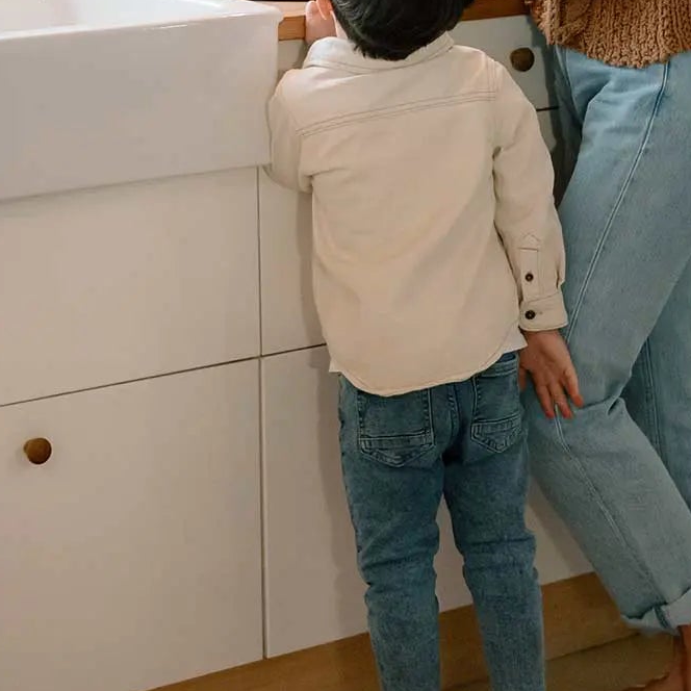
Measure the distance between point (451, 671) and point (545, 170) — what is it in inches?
29.9

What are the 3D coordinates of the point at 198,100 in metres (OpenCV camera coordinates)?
(-0.15, -0.26, 2.07)

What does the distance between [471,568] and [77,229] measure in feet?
1.89

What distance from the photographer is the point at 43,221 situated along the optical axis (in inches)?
80.7

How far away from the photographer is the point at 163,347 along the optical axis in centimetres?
217

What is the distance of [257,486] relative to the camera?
229 cm

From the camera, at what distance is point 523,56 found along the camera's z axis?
236 cm

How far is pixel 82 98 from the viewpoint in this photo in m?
1.98

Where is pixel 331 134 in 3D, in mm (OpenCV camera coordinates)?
(-15, -218, 2050)

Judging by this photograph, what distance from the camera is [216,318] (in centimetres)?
220

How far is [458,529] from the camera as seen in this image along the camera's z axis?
2.23 m

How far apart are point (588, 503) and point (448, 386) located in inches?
12.4

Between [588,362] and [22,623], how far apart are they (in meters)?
0.69

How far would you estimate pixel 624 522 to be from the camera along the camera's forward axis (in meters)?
2.34

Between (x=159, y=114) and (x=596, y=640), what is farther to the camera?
(x=596, y=640)

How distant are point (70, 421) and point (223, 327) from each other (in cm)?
20

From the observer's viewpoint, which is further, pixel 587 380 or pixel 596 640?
pixel 596 640

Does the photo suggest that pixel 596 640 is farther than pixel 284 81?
Yes

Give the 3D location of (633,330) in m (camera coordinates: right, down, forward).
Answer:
(0.33, -0.02, 2.29)

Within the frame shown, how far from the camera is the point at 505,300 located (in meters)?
2.12

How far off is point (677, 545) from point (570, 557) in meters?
0.28
